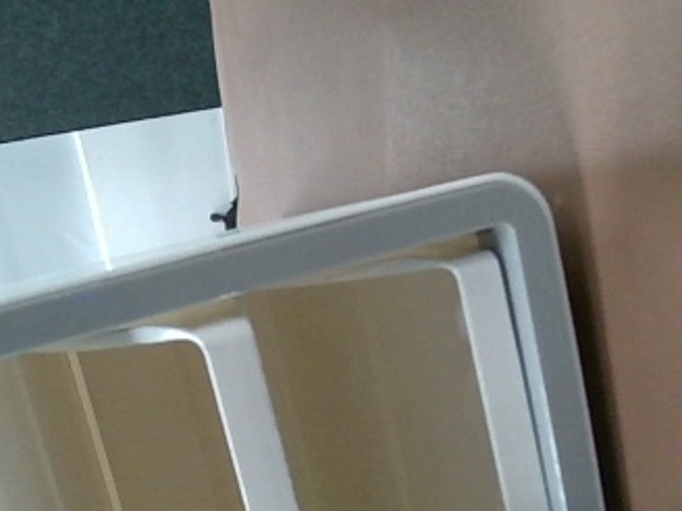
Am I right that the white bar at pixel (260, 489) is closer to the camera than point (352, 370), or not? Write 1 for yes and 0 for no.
1
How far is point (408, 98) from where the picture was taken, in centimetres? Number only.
29.9
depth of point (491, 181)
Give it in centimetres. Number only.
20.0
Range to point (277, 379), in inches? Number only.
7.6
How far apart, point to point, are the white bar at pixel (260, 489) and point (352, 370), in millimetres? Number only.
87
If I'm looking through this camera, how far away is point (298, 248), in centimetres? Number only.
18.6
